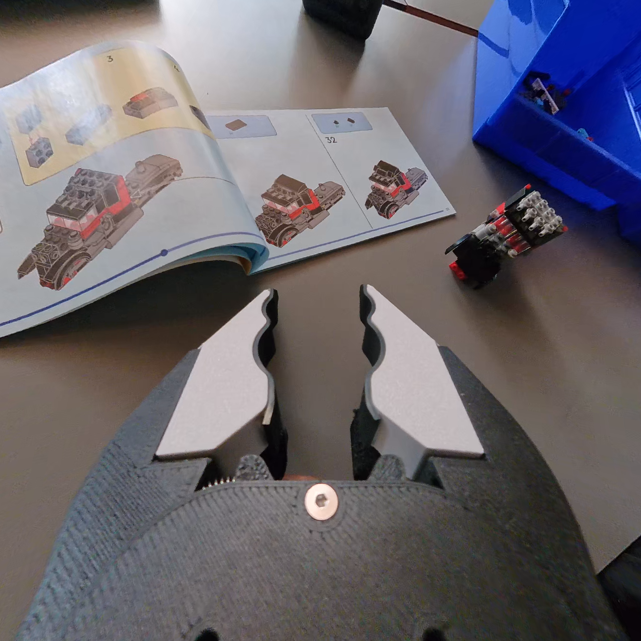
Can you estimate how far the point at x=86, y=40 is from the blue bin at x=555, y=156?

about 40.0 centimetres

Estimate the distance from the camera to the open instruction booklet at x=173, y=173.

about 12.6 centimetres

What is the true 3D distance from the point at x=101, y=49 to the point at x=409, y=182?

about 21.3 centimetres

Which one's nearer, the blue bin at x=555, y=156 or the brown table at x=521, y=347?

the brown table

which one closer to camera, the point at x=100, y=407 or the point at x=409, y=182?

the point at x=100, y=407

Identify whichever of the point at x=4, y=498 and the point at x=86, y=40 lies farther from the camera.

the point at x=86, y=40

